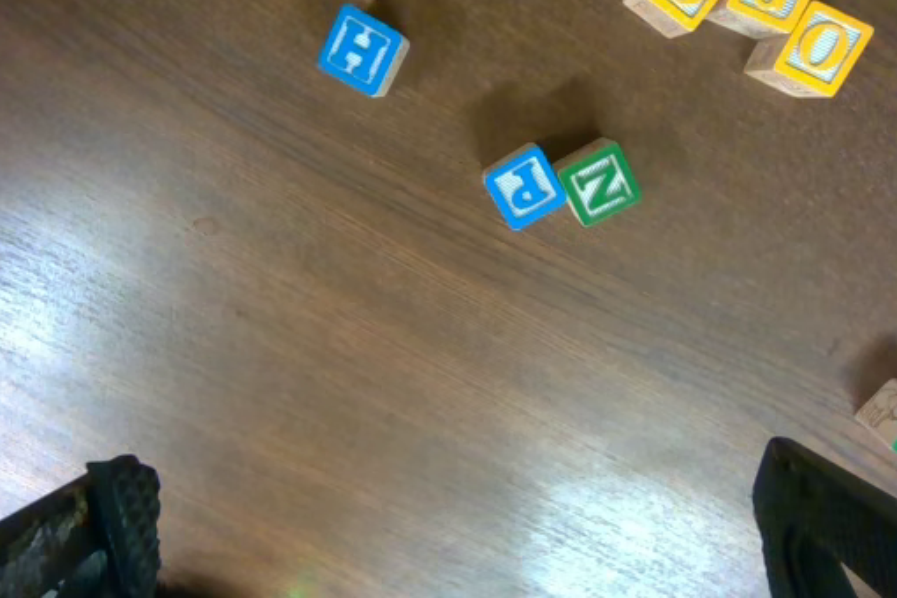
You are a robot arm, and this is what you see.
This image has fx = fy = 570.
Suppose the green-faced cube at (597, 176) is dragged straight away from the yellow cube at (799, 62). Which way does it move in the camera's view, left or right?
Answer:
left
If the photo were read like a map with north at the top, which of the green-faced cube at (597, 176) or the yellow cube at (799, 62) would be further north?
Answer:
the yellow cube
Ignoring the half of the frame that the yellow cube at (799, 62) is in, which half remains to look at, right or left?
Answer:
left
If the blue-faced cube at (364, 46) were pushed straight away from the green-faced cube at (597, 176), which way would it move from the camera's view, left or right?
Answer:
left
